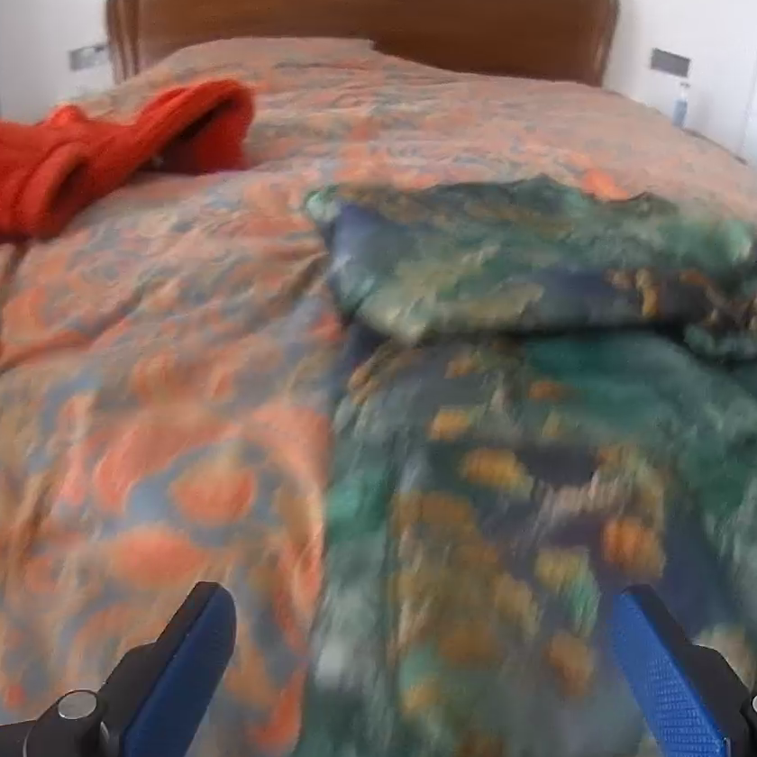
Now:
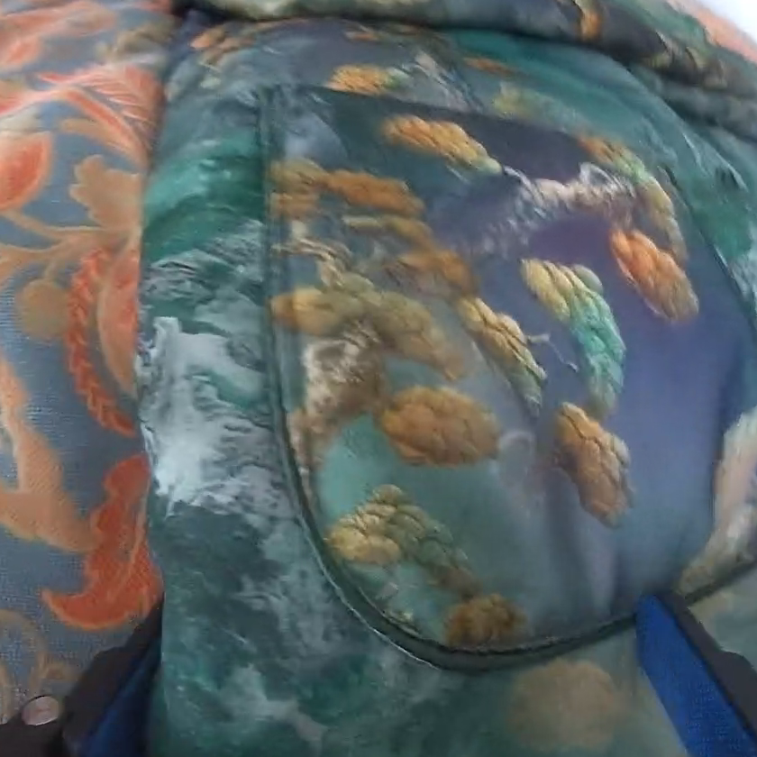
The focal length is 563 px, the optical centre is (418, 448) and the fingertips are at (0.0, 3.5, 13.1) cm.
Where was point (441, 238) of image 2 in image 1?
[486, 541]
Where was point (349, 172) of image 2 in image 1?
[437, 493]
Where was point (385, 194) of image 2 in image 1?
[457, 509]
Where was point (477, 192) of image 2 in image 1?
[513, 511]
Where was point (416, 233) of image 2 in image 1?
[472, 538]
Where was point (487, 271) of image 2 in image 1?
[512, 559]
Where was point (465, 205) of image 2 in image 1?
[504, 519]
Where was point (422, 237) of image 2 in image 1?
[475, 540]
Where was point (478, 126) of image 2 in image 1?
[526, 451]
